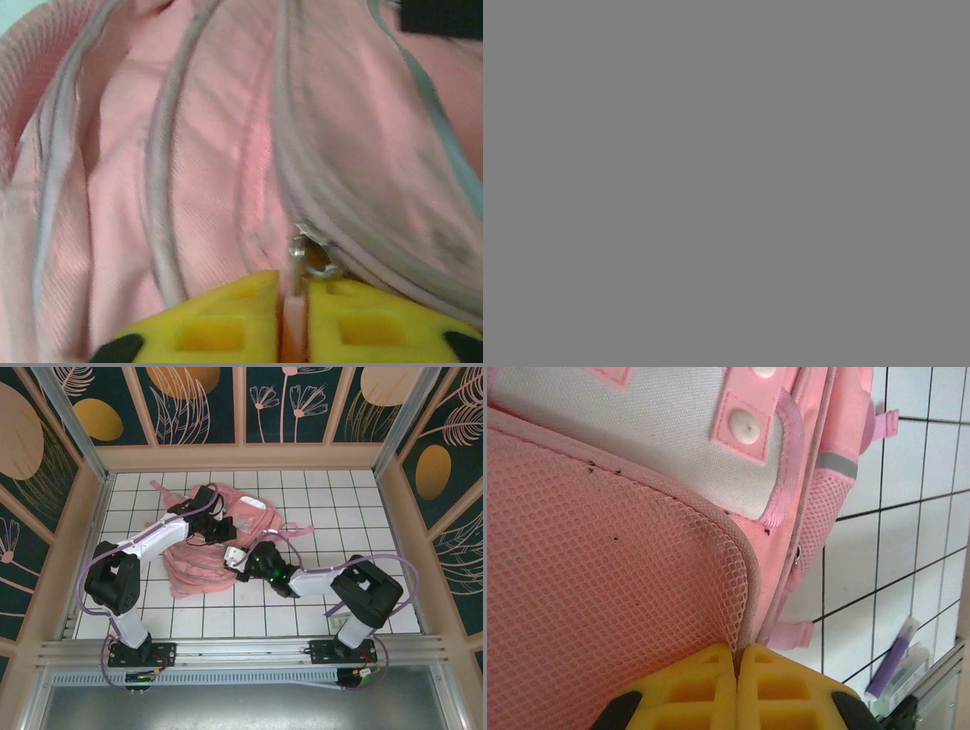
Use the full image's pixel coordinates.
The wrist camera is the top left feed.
For a straight-on approach to the bag @ x=217, y=145, what lateral and vertical repositioning does the gripper need first?
A) 2.1 cm right / 1.4 cm up
B) 2.1 cm left / 1.4 cm up
=> B
After a 6 cm push forward along its pointing axis, is the end effector still shy of the bag @ x=217, y=145?
A) Yes
B) No
=> B
